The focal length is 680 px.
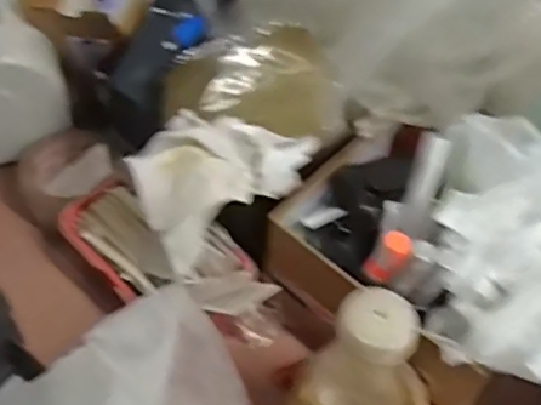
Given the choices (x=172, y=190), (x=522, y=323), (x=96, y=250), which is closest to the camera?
(x=522, y=323)

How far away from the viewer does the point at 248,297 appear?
19.31 inches

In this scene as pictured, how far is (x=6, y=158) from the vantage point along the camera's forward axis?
0.654 meters

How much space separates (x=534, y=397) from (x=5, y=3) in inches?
22.43

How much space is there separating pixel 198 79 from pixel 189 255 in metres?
0.177

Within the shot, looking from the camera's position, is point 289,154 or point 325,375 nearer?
point 325,375

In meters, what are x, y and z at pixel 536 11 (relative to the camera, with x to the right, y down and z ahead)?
(0.184, -0.132, 0.494)

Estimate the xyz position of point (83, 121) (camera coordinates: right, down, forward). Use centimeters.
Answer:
(-18.0, -7.8, 63.9)

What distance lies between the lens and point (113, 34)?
61.4 cm

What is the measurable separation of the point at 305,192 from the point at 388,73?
0.118 meters

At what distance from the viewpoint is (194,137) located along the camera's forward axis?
19.92 inches

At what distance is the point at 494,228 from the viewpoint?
455 millimetres

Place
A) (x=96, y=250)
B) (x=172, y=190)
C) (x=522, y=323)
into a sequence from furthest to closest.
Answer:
(x=96, y=250) > (x=172, y=190) > (x=522, y=323)

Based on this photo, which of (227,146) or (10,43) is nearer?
(227,146)

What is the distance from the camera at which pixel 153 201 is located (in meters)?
0.497

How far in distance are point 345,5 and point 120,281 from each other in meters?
0.283

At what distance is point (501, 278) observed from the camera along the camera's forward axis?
1.480ft

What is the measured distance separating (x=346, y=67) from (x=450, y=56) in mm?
79

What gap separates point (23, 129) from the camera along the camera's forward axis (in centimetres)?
63.7

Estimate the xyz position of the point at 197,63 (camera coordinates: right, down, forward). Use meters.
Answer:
(-0.065, -0.123, 0.599)

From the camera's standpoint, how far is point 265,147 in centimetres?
52.2

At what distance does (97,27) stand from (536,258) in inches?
16.28

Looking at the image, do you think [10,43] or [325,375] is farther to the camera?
[10,43]
